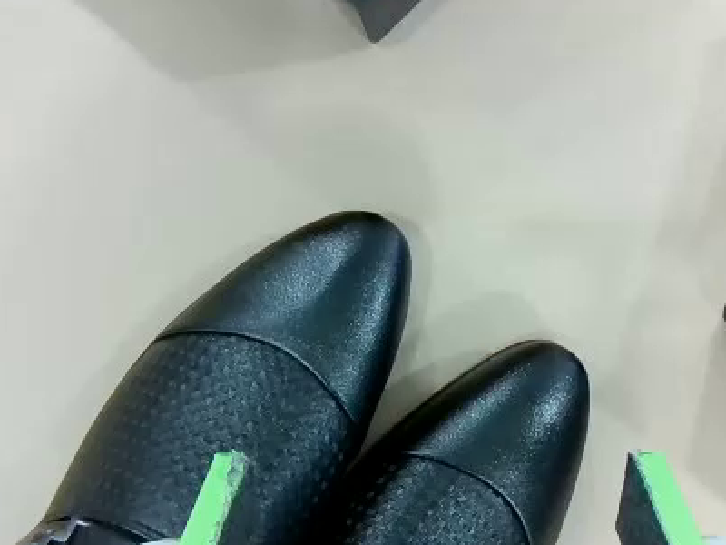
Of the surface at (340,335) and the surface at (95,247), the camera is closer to the surface at (340,335).
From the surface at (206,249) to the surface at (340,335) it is 3 inches.
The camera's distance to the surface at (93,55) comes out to 11 inches.
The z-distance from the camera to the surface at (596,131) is 11 inches.
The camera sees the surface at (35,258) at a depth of 10 inches.
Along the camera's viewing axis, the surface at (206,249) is 10 inches out.
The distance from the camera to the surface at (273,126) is 11 inches.
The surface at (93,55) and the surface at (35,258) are 4 inches apart.
